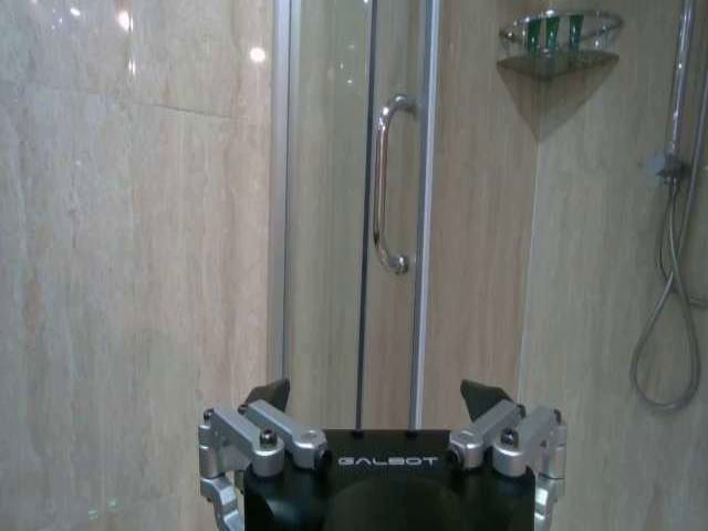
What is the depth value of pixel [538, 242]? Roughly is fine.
Approx. 1.18 meters
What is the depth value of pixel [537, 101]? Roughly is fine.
Approx. 1.16 meters
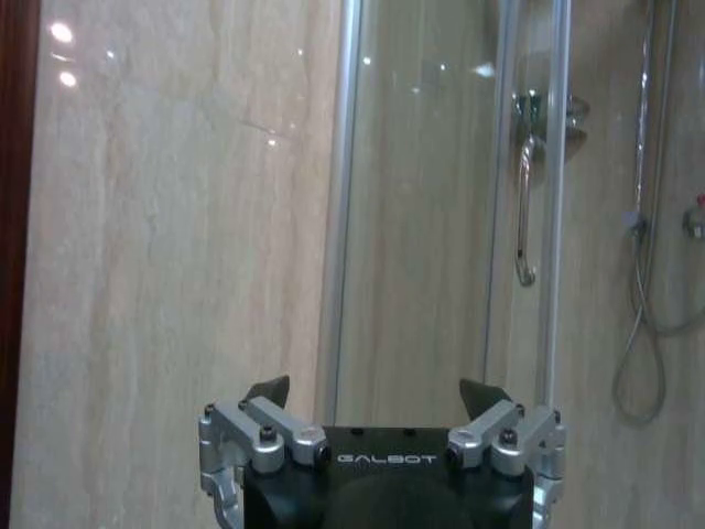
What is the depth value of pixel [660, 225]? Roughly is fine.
Approx. 1.04 meters
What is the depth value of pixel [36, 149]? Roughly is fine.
Approx. 0.51 meters
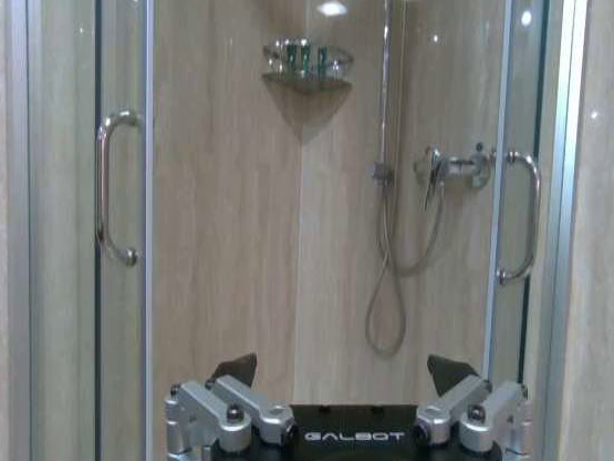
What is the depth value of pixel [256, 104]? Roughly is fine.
Approx. 1.24 meters
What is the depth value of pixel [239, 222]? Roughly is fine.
Approx. 1.21 meters
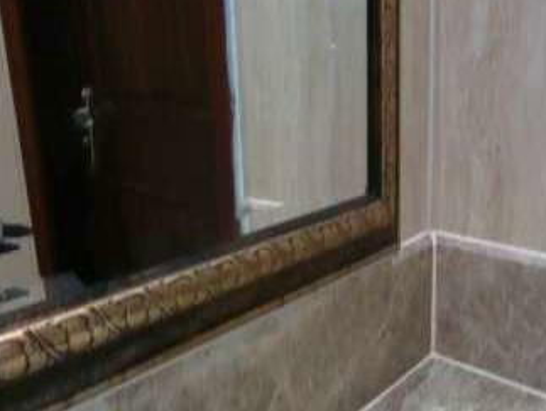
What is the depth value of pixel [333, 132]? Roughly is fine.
Approx. 0.78 meters
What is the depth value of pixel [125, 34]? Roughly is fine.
Approx. 1.31 meters
